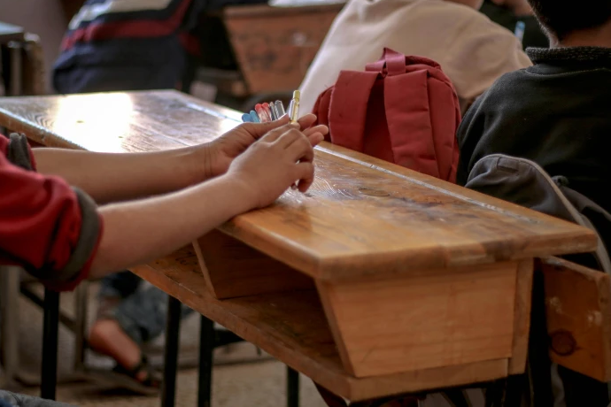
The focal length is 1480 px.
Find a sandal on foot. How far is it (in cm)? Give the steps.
Pixel: (134, 378)
Edges: (92, 372), (162, 381)
Span in pixels = sqrt((162 - 92)**2 + (381 - 372)**2) = 71 px
True span ~ 19.6 cm
Distance from the camera = focal length * true span / span in pixels = 1480 * 19.6 / 71 = 408.6 cm
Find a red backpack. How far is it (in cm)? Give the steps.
Pixel: (396, 113)
Edges: (327, 90), (456, 136)
Span in pixels = sqrt((456 - 327)**2 + (136 - 90)**2) = 137 px
True span ~ 25.5 cm
Distance from the camera = focal length * true span / span in pixels = 1480 * 25.5 / 137 = 275.5 cm
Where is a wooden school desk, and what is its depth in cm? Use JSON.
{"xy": [336, 255], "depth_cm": 201.6}
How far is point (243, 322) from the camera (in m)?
2.370
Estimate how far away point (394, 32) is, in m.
3.343
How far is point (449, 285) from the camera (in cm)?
214.2
